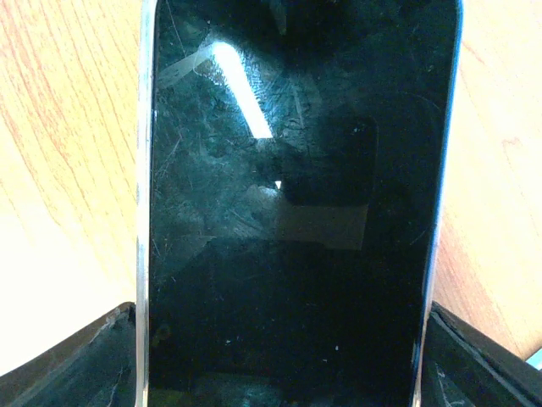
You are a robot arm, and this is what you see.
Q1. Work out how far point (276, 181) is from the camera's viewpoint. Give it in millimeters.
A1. Somewhere near 80 mm.

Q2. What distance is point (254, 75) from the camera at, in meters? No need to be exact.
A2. Approximately 0.08 m.

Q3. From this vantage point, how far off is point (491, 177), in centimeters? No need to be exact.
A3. 27 cm from the camera.

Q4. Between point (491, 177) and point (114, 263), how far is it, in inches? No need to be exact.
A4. Around 11 in, point to point.

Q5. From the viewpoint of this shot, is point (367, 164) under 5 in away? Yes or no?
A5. yes

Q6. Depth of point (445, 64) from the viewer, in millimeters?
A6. I'd estimate 74 mm.

